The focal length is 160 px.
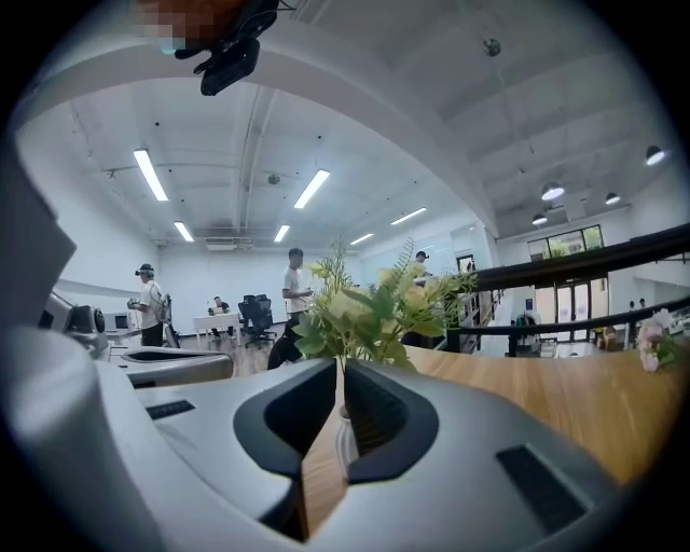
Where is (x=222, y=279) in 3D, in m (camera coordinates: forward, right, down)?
(4.376, -3.763, 0.136)

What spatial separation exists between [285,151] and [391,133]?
2.193m

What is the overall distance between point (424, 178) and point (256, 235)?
512.3 centimetres

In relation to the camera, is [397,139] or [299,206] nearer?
[397,139]

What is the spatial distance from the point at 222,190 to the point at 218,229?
196.1cm

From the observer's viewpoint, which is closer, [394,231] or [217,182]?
[217,182]

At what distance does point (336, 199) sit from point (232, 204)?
262.3 centimetres

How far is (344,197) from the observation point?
408.6 centimetres

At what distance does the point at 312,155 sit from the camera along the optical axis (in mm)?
2547

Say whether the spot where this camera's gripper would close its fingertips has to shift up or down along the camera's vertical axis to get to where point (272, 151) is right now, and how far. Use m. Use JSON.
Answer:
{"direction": "up", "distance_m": 2.136}

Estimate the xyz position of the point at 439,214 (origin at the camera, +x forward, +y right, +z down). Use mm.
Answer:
(4289, 2826, -1828)

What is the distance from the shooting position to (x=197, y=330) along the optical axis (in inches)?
105.20

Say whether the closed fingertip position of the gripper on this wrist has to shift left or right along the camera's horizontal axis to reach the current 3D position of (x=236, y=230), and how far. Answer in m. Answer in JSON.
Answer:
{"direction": "left", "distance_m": 3.239}

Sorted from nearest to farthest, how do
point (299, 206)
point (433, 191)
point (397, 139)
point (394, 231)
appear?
point (397, 139) < point (299, 206) < point (433, 191) < point (394, 231)

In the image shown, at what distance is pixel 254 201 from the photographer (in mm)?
3467

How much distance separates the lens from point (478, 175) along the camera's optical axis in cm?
306.0

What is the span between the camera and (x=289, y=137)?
2040mm

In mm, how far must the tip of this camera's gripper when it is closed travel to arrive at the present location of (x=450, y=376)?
430

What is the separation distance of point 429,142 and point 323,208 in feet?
12.294

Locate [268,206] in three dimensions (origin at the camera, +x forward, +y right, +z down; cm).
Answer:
(385.8, -196.3, -180.2)

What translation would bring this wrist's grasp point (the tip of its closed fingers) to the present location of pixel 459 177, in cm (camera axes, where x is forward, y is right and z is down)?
(142.5, 138.3, -122.2)

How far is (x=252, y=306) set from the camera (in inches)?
117.76

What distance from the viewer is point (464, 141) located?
2140mm

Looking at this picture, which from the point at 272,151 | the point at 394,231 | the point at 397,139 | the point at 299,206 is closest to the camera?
the point at 397,139

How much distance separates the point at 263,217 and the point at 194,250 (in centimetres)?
250.9

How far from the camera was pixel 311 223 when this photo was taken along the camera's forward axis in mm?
5217
